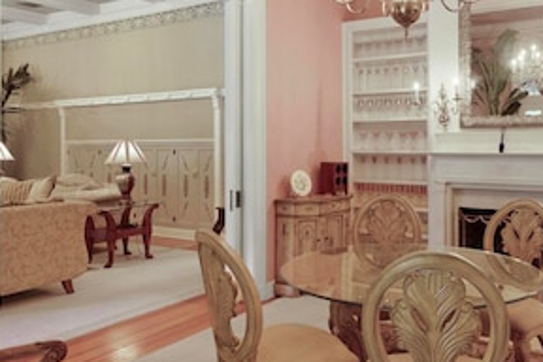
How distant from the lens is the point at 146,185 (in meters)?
8.07

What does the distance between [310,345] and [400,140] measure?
3.44m

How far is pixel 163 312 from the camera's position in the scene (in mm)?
4489

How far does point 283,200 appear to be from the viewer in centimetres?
466

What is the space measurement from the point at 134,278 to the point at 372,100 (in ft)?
9.87

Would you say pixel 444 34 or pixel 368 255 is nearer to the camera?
pixel 368 255

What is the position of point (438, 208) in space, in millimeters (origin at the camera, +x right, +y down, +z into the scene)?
(1526, 239, 4497)

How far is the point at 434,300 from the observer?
1563 mm

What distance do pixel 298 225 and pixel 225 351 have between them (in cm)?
253

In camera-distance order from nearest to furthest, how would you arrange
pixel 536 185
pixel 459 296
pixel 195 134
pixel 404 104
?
pixel 459 296, pixel 536 185, pixel 404 104, pixel 195 134

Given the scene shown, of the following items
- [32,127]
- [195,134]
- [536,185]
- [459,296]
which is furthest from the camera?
[32,127]

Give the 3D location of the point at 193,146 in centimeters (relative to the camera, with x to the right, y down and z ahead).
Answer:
(-103, -53, 753)

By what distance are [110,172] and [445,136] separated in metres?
5.42

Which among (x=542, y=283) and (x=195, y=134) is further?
(x=195, y=134)

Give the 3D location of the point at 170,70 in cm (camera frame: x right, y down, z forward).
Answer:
(-138, -162, 762)

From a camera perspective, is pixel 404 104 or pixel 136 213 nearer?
pixel 404 104

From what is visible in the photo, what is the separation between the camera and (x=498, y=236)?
14.8 feet

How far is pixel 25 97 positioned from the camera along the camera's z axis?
9429mm

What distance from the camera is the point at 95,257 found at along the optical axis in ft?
21.6

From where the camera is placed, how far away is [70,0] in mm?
7819

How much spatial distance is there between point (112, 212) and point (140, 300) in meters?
1.66

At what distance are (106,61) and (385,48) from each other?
4821 millimetres

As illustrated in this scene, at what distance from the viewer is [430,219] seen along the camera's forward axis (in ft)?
14.9
